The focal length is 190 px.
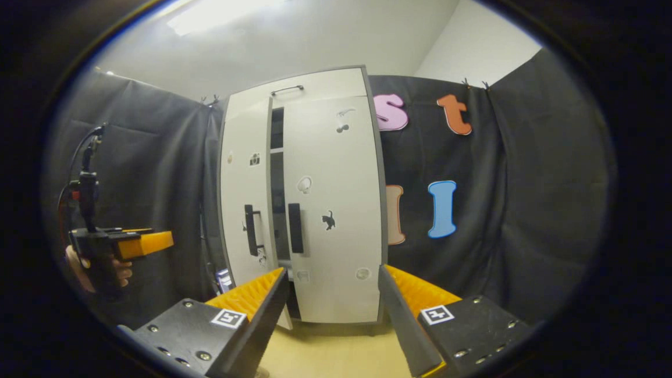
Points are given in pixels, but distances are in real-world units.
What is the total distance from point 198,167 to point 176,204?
326mm

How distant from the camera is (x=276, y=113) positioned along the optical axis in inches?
22.74

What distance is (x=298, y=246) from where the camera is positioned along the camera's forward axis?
45.1cm

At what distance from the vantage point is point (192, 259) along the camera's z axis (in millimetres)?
816

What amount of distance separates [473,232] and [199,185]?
1704 mm

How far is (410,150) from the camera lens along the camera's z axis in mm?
863

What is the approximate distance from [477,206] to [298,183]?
0.949 metres

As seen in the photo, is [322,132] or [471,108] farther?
[471,108]

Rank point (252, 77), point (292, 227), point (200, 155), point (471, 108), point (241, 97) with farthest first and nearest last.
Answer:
point (252, 77) > point (200, 155) > point (471, 108) > point (241, 97) > point (292, 227)

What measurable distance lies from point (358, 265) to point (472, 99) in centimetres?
124.1

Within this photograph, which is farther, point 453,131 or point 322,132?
point 453,131

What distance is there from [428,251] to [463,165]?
562mm

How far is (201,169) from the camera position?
1.002 meters

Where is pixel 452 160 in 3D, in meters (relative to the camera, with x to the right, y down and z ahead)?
(0.618, -0.175, 0.840)

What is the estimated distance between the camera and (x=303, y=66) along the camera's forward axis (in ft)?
5.959

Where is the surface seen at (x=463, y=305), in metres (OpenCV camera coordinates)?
(0.068, 0.068, 0.062)

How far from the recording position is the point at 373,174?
0.486 meters

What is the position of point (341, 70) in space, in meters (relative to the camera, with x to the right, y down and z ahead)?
(0.022, -0.486, 0.547)

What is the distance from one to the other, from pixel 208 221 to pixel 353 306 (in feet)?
3.331

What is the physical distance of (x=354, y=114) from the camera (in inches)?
19.74

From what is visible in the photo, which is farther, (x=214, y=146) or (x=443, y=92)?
(x=214, y=146)

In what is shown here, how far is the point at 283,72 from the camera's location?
1.849 meters

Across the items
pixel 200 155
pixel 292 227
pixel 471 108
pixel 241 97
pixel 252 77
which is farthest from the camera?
pixel 252 77
